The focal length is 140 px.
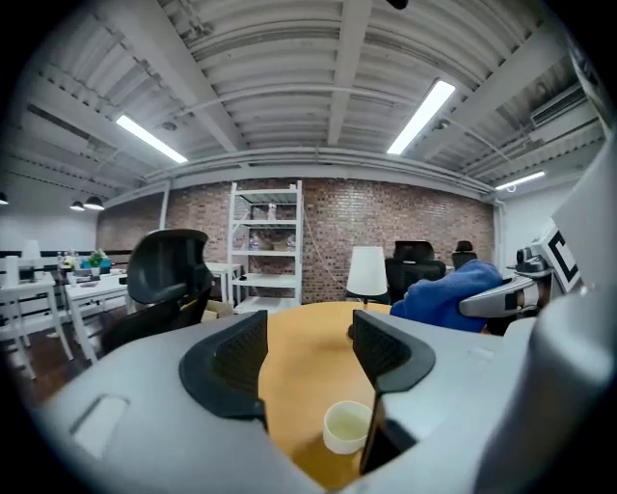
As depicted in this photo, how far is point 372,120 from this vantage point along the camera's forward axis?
1.543 metres

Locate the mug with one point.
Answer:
(346, 425)

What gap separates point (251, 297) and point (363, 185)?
2829 millimetres

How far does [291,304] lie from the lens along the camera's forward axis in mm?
2096

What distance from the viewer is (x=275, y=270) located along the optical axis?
240.4 cm

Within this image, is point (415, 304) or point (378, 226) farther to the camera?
point (378, 226)

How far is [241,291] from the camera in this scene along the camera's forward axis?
230.9 centimetres

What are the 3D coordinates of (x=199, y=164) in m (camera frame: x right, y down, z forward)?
(-2.026, -1.441, 2.073)

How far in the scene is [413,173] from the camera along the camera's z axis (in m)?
2.302

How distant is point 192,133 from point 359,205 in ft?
10.073

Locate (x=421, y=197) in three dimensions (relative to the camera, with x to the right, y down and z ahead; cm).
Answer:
(230.7, -96.2, 251.8)

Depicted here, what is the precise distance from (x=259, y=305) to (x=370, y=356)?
7.488 ft

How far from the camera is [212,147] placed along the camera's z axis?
2.027 metres

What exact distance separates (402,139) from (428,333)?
2.081 metres

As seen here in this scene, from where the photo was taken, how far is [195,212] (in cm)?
241.7

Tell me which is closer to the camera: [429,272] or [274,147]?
[429,272]

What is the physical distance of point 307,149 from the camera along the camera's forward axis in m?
1.985

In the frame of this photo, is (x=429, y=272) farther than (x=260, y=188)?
No
